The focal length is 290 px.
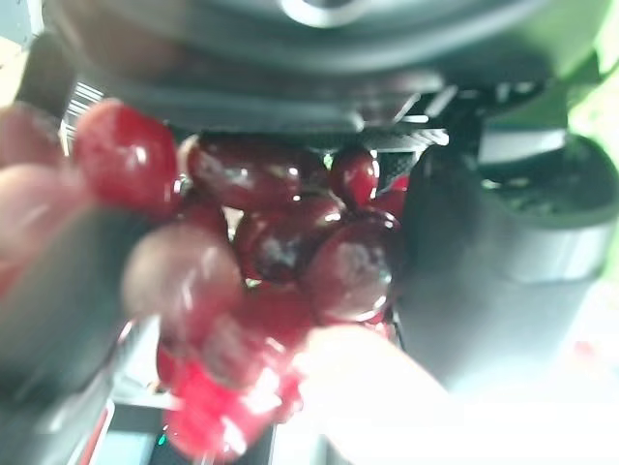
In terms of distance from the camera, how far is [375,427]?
0.075 metres

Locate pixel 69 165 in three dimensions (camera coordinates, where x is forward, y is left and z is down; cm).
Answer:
(7.3, 6.3, -1.9)

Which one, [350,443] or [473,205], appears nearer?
[473,205]

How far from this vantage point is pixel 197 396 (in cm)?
8.2

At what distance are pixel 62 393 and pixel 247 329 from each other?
4.0 cm

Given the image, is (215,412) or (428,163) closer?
(428,163)

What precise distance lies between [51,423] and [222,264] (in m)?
0.049

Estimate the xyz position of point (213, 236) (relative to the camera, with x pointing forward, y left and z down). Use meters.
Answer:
(0.076, 0.029, -0.001)

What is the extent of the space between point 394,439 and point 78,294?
0.264ft

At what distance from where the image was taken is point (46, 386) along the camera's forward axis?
61 millimetres

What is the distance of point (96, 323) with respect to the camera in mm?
65

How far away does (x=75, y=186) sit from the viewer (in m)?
0.071

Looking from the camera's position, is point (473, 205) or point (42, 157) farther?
point (42, 157)

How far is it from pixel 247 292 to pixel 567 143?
0.074 metres

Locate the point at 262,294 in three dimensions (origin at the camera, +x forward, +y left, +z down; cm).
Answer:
(7.6, 1.6, 1.4)

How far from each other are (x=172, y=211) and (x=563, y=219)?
8.4cm

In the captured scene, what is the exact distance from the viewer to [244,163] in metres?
0.073

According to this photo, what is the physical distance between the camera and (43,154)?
0.251ft

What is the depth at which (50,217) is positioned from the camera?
0.068m

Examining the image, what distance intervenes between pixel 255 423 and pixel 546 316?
0.260 feet

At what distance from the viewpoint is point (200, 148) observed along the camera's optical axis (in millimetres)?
73
